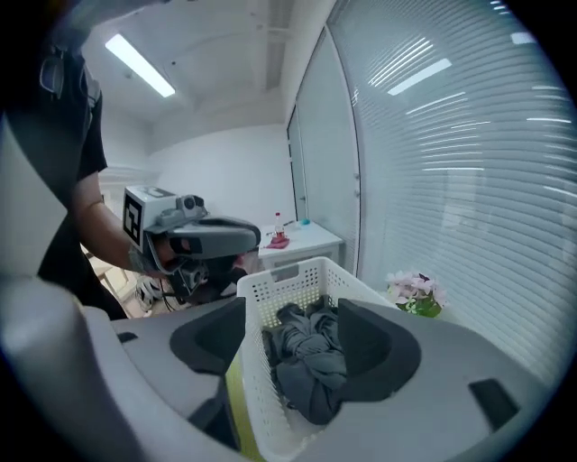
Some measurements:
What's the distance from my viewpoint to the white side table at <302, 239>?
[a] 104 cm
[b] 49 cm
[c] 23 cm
a
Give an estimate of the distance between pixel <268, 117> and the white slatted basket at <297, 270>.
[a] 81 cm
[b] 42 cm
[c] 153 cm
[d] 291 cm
d
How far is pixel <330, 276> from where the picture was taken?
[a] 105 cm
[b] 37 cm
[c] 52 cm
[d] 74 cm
b
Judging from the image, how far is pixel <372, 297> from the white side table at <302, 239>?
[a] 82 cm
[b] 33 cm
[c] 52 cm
a
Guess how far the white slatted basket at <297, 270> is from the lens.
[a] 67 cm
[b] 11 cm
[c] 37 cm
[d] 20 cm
c
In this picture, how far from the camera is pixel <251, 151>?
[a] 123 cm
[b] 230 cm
b
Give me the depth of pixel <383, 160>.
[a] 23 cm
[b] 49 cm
b
